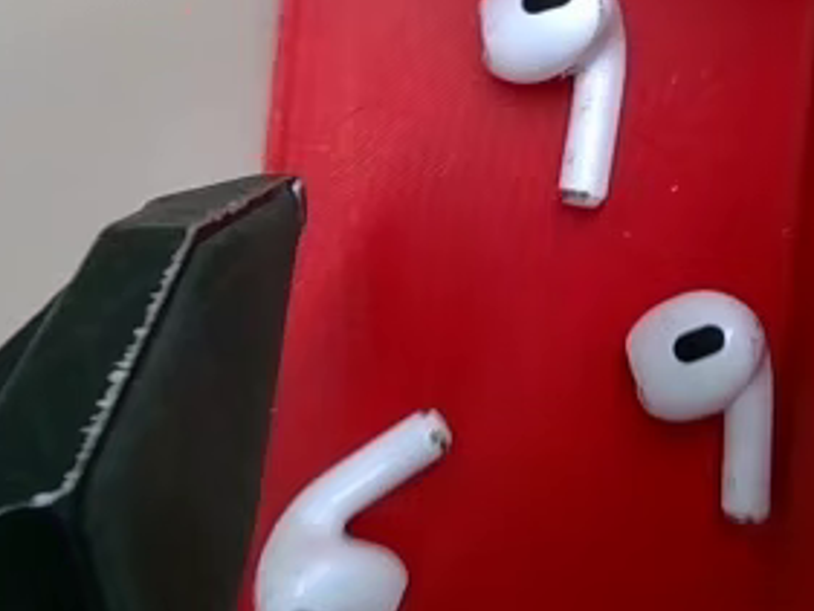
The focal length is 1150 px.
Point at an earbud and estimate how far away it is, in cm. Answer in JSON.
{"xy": [699, 343], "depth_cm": 13.9}
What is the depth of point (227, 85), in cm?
13.8
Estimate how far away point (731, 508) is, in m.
0.141
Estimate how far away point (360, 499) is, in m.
0.138
